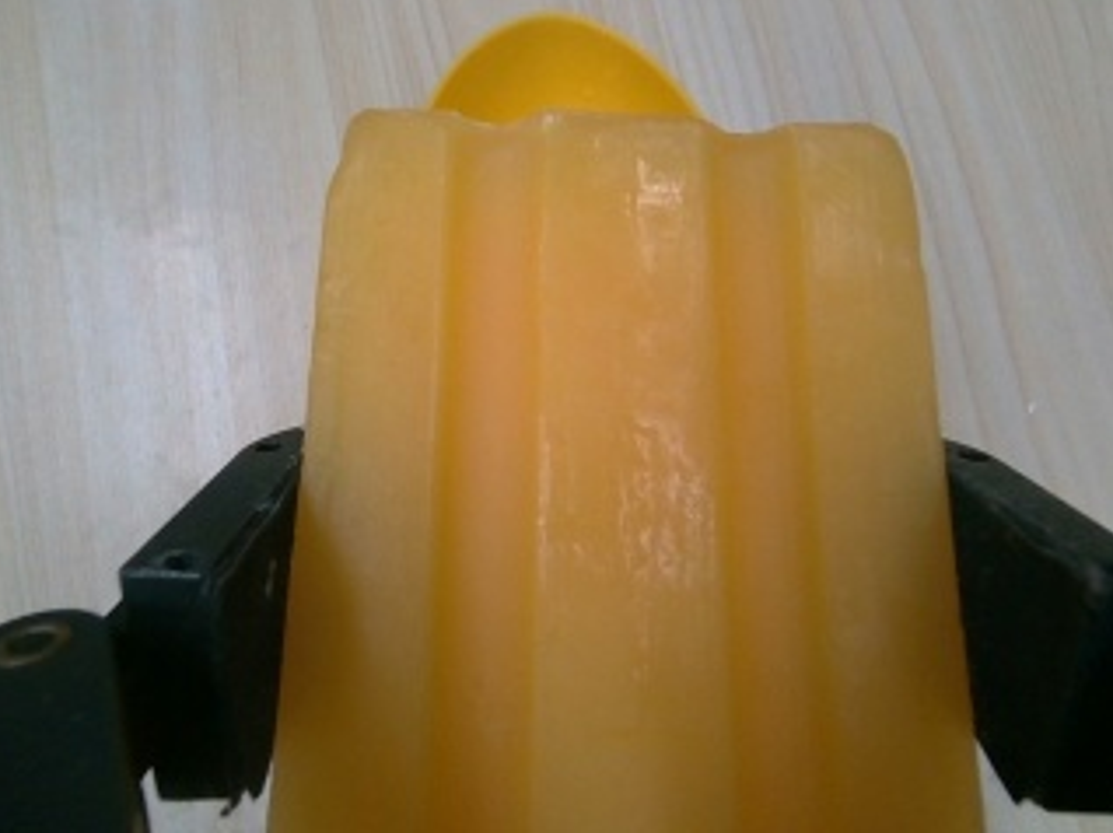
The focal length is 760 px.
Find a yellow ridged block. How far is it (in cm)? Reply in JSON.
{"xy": [621, 631], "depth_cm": 7.3}
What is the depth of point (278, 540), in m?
0.075
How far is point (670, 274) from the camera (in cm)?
8.0
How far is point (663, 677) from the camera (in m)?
0.072
